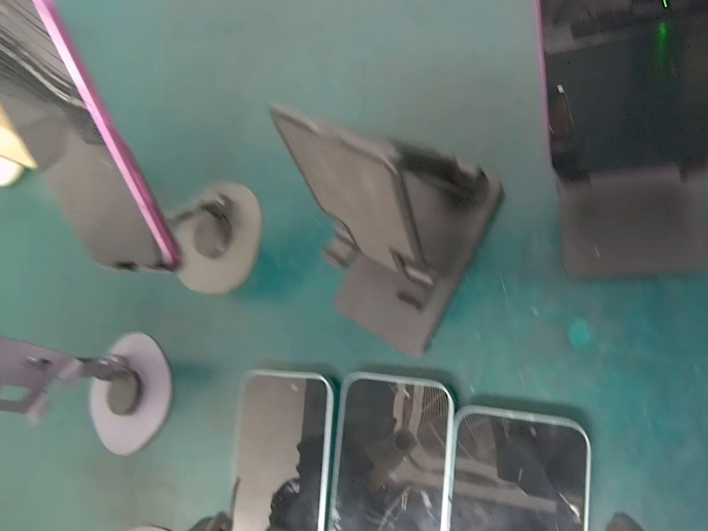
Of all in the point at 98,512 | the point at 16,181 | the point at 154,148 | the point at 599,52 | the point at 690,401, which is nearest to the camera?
the point at 599,52

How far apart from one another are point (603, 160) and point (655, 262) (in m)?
0.062

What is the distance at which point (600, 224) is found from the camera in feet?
0.733

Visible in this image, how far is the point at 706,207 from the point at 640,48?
106 mm

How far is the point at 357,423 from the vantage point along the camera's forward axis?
265 mm

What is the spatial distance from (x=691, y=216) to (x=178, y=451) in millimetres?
358

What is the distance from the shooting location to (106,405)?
376mm

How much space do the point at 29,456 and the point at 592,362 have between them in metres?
0.457

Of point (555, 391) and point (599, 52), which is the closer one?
point (599, 52)

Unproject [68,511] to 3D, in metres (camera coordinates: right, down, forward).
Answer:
(-0.222, 0.184, 0.374)

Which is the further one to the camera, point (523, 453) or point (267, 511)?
point (267, 511)

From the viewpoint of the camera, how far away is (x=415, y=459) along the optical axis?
24.3 cm

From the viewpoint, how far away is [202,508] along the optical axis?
0.313 metres

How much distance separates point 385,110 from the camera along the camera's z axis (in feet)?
1.030

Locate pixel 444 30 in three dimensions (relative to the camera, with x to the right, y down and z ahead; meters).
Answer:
(0.065, -0.151, 0.305)

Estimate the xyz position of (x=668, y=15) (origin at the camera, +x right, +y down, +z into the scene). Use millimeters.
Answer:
(106, -79, 138)

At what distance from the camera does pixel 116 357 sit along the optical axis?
1.229 feet

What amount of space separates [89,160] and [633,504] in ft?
1.112

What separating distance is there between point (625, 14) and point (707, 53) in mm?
35

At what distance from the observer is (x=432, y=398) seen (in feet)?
0.803

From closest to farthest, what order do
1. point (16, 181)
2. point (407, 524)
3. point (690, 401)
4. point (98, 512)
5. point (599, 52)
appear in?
point (599, 52) → point (690, 401) → point (407, 524) → point (98, 512) → point (16, 181)

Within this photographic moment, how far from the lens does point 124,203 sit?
0.284 metres

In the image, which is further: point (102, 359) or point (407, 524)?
point (102, 359)
